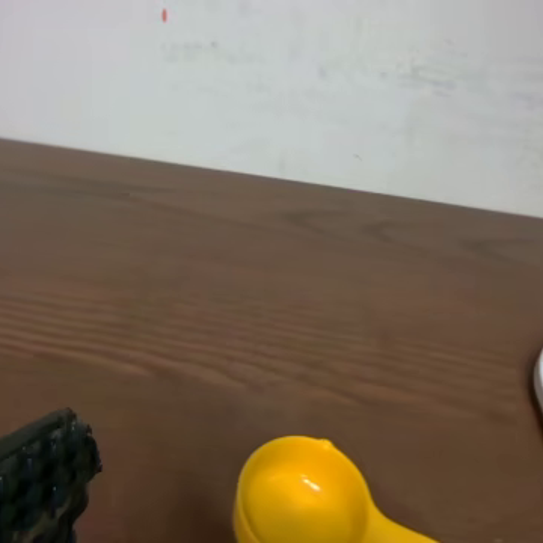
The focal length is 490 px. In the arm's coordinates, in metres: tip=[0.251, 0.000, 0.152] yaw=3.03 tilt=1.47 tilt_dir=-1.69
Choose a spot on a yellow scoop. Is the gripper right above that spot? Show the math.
Yellow scoop: pixel (303, 503)
Going straight down, the gripper lands: below the picture
Gap right in the picture: about 0.009 m
Gap up in the picture: about 0.083 m
Picture right, in the arm's axes = (cos(yaw), sin(yaw)) = (cos(3.03), sin(3.03)) = (-0.994, 0.111)
Picture up, in the arm's axes = (-sin(yaw), cos(yaw)) = (-0.111, -0.994)
Move = gap right * picture right + gap up * picture up = 0.009 * (-0.994, 0.111) + 0.083 * (-0.111, -0.994) = (-0.018, -0.082) m
Goal = tip + move = (0.251, 0.000) + (-0.018, -0.082) = (0.233, -0.082) m
Length of the move = sqrt((-0.018)^2 + (-0.082)^2) = 0.084 m
Lined up (within 0.02 m)? 0.084 >= 0.02, so no
